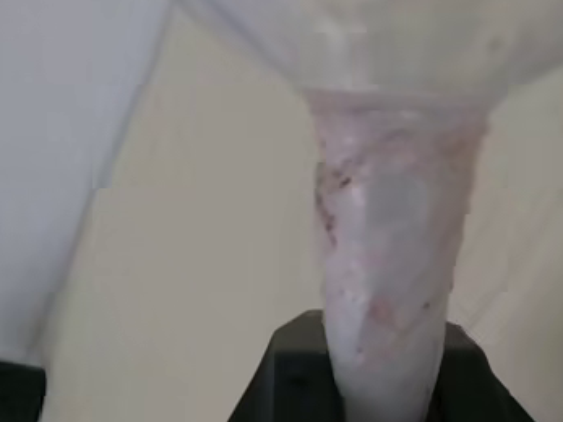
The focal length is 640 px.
Tell me the distance between the camera and the spot at (346, 208). No need to be exact.
=> 6 centimeters from the camera.
distance the spot at (325, 395) and the spot at (346, 208)
No need to be exact.
=> It's about 2 centimeters.
I'd like the distance from the camera to the spot at (425, 232). No need to be exact.
=> 6 centimeters or so.
Depth reading at the spot at (291, 395)? No need to be exact.
=> Estimated at 7 centimeters.
